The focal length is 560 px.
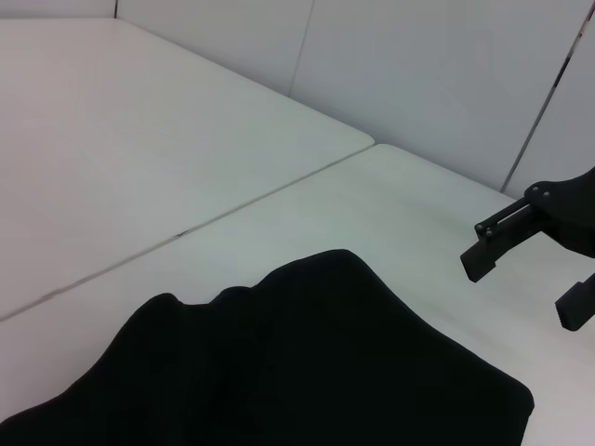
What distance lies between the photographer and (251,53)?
3.285ft

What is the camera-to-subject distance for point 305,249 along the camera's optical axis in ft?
1.848

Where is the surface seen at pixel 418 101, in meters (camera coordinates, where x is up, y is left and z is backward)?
(0.194, -0.198, -0.883)

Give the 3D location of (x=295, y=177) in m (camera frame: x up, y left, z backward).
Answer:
(0.062, -0.005, -0.705)

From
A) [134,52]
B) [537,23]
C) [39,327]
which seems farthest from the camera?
[134,52]

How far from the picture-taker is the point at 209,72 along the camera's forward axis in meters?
0.970

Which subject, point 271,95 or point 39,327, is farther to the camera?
point 271,95

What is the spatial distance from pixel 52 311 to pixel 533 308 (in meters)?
0.453

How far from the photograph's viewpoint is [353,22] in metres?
0.894

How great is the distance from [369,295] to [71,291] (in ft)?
0.794

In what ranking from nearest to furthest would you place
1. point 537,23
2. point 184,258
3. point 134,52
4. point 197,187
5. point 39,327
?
point 39,327
point 184,258
point 197,187
point 537,23
point 134,52

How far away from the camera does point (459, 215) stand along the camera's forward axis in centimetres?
74.1

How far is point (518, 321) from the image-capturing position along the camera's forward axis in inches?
21.83

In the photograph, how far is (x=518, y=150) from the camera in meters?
0.834

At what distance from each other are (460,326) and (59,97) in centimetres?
55.1

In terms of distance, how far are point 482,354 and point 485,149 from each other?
0.444 meters

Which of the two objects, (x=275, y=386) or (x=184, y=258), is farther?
(x=184, y=258)

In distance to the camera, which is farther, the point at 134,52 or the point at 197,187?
the point at 134,52

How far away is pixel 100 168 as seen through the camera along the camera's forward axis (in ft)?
1.937

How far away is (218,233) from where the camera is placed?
54.4 cm

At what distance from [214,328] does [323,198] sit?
30.5 cm

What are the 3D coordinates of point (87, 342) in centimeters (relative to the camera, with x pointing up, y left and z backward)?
(-7.8, 13.7, -38.3)

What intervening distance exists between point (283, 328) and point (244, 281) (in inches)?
2.83
